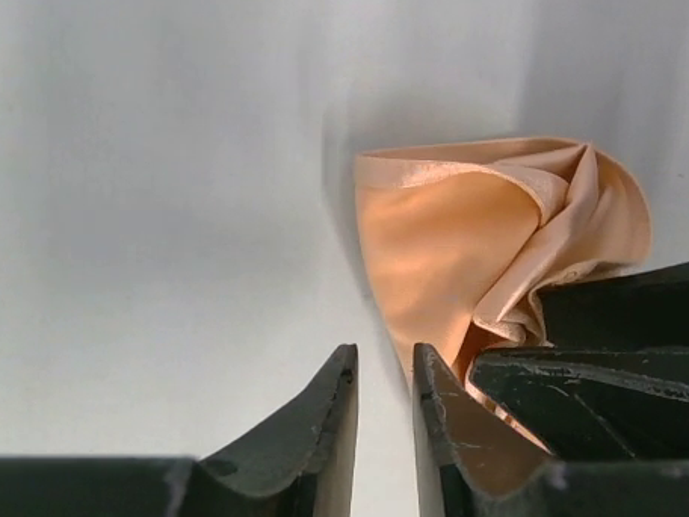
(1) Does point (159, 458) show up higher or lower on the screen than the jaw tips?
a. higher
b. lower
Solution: b
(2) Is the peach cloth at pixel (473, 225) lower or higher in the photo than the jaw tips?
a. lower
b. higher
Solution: b
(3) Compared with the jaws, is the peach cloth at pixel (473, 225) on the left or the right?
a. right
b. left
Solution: a
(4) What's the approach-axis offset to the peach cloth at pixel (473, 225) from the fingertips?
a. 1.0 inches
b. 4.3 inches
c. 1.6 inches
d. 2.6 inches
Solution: c
